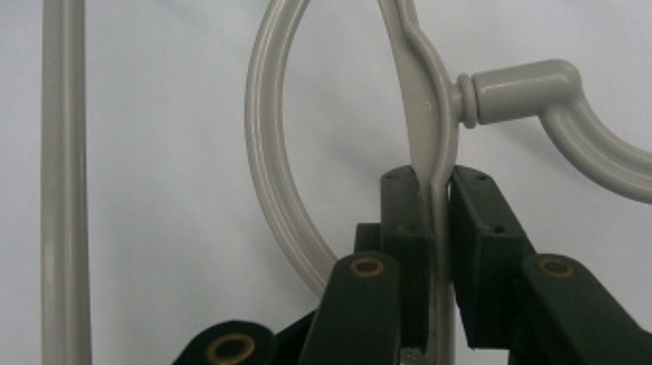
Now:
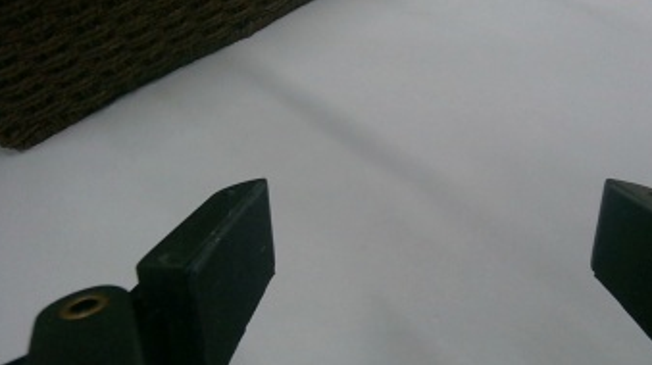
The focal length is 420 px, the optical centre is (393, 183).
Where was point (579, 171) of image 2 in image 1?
[533, 140]
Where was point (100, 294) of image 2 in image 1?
on the gripper
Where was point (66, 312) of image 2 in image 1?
on the gripper
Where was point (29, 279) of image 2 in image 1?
out of view
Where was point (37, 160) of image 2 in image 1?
out of view
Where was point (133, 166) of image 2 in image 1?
out of view
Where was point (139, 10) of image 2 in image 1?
out of view
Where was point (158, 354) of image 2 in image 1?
on the gripper
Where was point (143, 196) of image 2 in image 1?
out of view
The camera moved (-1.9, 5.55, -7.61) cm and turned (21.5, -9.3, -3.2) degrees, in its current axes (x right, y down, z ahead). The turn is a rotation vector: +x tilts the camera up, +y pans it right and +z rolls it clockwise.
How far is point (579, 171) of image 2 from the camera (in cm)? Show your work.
In image 1: (533, 140)
Lens distortion: small
Corrected for the turn = (533, 140) rotated by (-21.5, 9.3, 3.2) degrees = (620, 315)
Disparity in y = 315 − 171 = 144 px
Pixels from centre = 315 − 183 = 132 px
Depth = (focal length × move down − pixels from centre × move ahead) / disparity = (420 × 5.55 − 132 × (-7.61)) / 144 = (2331 − (-1004.52)) / 144 = 3335.52 / 144 = 23.2 cm
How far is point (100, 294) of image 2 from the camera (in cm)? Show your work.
In image 1: it moves with the camera, so can't triangulate
Depth ≈ 6.5 cm
